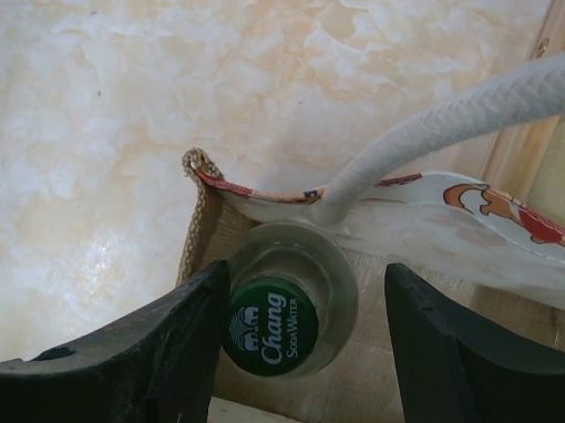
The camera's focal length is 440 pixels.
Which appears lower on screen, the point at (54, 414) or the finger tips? The point at (54, 414)
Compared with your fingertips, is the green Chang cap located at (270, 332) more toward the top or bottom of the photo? Bottom
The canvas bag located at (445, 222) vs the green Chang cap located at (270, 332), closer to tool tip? The green Chang cap
